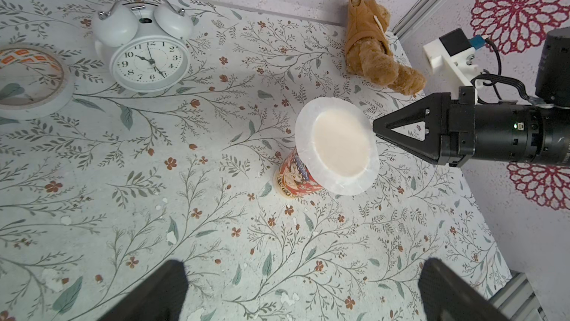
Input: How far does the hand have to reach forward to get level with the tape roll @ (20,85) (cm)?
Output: 25.1 centimeters.
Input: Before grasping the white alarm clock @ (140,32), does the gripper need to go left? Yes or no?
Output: Yes.
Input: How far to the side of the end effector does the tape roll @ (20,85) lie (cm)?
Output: Left: 37.2 centimeters.
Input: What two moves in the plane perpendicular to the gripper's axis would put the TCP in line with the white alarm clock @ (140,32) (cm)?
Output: Left: 20.6 centimeters; up: 4.8 centimeters.
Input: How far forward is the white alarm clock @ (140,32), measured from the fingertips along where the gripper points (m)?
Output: 0.265 meters.
